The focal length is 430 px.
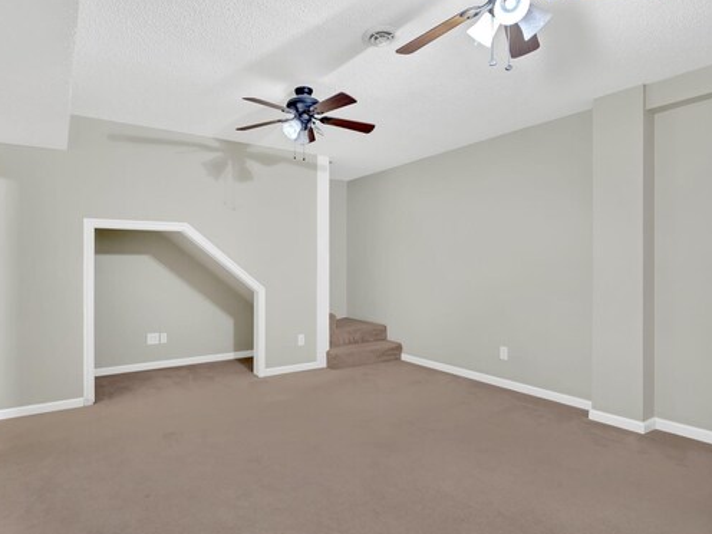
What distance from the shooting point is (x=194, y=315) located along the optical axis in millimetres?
5164

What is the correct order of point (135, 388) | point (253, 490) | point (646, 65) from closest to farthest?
point (253, 490)
point (646, 65)
point (135, 388)

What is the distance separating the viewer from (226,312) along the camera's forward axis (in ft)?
17.7

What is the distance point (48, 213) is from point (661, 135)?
4.87 meters

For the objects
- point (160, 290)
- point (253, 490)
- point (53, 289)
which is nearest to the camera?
point (253, 490)

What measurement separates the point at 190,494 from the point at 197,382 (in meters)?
2.23

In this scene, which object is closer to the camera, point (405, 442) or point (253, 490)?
point (253, 490)

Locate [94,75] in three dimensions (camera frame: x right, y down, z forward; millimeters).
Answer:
(-1786, -1302, 2830)

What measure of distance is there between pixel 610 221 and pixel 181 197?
3.75 m

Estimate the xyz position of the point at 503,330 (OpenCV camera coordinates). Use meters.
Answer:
(1.47, 0.65, 4.51)

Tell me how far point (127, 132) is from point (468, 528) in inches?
158

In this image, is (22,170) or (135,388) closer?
(22,170)

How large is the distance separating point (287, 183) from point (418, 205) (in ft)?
5.40

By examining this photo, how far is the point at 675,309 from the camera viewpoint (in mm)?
3342

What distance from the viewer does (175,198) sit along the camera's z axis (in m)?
4.12

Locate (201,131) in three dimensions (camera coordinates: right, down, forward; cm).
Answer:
(-151, -131, 411)

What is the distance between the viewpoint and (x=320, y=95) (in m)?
3.27

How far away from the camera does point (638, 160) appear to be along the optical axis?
3.33 metres

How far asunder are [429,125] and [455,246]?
4.84 feet

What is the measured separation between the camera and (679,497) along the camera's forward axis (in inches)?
96.1

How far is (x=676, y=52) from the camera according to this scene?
9.20ft

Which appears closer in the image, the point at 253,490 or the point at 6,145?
the point at 253,490

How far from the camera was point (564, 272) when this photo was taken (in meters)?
4.00
